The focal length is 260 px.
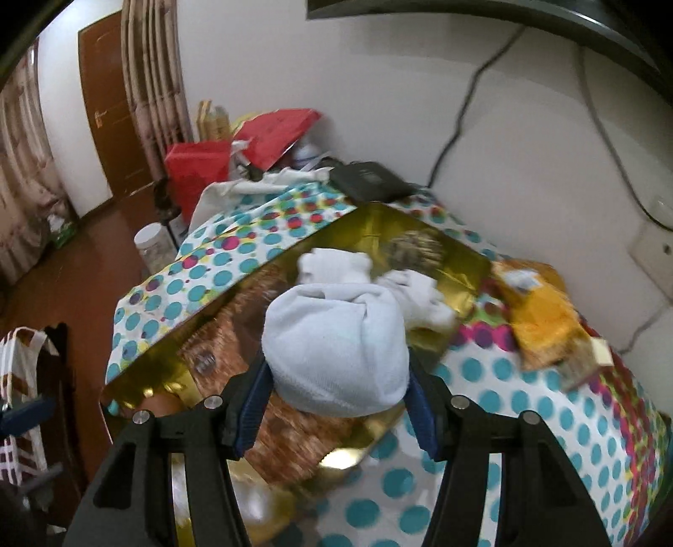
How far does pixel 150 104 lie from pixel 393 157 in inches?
98.08

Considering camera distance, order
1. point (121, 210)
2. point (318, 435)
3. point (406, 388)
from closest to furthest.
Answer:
point (406, 388)
point (318, 435)
point (121, 210)

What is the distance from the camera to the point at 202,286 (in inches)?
10.65

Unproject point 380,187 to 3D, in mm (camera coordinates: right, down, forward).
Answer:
(68, -152, 376)

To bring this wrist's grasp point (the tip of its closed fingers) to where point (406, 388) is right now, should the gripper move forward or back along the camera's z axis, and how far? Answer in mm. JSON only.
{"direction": "back", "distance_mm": 41}

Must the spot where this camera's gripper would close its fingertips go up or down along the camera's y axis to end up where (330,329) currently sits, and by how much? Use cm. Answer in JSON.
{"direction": "up", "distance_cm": 2.2}

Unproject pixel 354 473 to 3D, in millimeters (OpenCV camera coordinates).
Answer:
(13, 135, 152)

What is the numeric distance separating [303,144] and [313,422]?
0.524m

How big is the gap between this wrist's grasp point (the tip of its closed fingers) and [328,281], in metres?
0.090

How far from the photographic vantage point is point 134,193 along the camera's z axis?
194.8 cm

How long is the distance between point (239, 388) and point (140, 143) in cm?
280.8

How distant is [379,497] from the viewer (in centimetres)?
13.7

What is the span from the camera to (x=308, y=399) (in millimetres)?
90

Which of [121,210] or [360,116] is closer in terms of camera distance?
[360,116]

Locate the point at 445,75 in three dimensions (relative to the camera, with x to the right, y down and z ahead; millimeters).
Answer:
(150, -290, 244)

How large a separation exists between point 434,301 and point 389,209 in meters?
0.122

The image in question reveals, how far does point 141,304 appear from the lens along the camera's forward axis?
0.824 ft

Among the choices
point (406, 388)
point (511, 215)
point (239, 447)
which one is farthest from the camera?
point (511, 215)

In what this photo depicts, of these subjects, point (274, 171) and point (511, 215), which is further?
point (274, 171)

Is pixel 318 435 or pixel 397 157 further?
pixel 397 157

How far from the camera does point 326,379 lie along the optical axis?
0.282ft

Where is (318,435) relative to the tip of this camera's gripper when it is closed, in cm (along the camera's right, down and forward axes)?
(-1.3, 6.0, 1.8)

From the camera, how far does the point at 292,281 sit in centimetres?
22.2

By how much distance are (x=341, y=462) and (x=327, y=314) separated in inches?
4.96

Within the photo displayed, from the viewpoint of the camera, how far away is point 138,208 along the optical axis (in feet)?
5.663

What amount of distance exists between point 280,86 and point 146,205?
194.2cm

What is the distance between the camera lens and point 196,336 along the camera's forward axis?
0.596 feet
